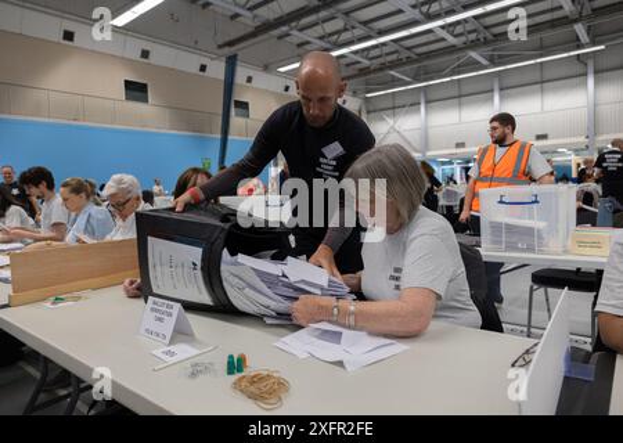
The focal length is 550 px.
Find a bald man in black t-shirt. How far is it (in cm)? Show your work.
Location: (306, 157)
Endpoints: (301, 254), (314, 51)
Size in pixels = √((314 - 301)² + (254 - 51)²) = 203 px
Physical size ≈ 87.5 cm
Distance from the camera = focal length × physical size / size in pixels = 550 × 87.5 / 203 = 237.1 cm
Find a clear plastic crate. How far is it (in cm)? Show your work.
Location: (528, 218)
Endpoints: (481, 222), (575, 215)
Size in pixels = √((575 - 481)² + (222 - 215)²) = 94 px
Physical size ≈ 48.7 cm
Distance from the camera = focal length × physical size / size in pixels = 550 × 48.7 / 94 = 284.9 cm
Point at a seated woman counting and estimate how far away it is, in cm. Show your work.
Location: (399, 258)
Endpoints: (396, 335), (402, 147)
Size in pixels = √((402 - 396)² + (335 - 147)²) = 188 px
Physical size ≈ 58.6 cm
Distance from the camera = focal length × physical size / size in pixels = 550 × 58.6 / 188 = 171.4 cm
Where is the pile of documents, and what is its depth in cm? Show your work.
Location: (339, 345)
Endpoints: (274, 344), (407, 348)
Size in pixels = √((407 - 274)² + (348 - 344)²) = 133 px
Physical size ≈ 34.9 cm
Distance from the camera = focal length × physical size / size in pixels = 550 × 34.9 / 133 = 144.3 cm
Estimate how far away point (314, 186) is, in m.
2.475
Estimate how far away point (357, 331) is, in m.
1.524
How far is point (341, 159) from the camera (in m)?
2.389
